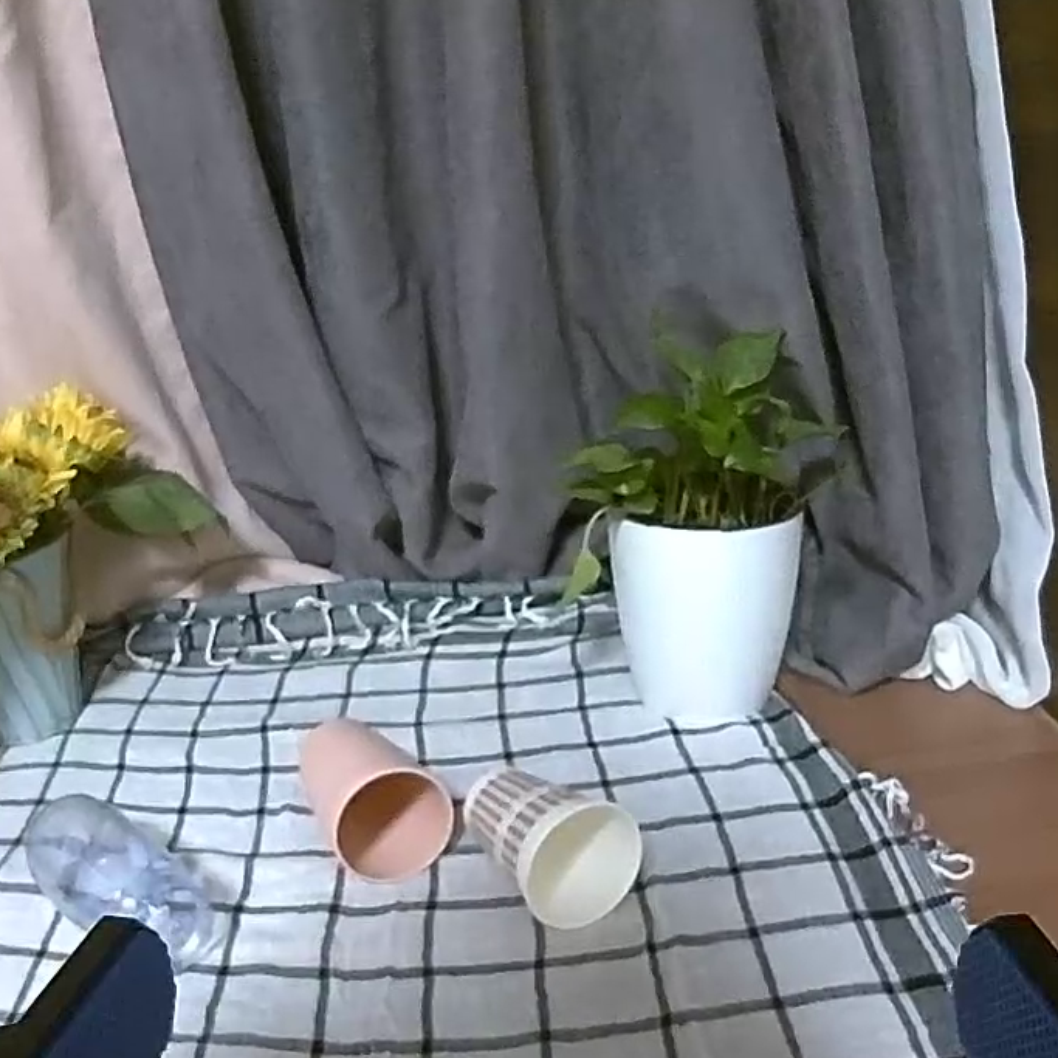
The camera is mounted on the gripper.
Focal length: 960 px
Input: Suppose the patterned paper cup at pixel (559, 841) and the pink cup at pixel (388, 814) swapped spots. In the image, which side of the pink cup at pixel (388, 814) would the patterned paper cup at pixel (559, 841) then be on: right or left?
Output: left
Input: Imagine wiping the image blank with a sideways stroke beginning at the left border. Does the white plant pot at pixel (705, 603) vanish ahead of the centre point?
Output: no
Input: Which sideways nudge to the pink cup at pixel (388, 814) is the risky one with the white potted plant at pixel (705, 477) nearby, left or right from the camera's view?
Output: right
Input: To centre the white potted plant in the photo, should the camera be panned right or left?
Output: right
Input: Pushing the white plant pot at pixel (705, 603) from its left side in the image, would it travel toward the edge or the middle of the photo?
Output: the edge
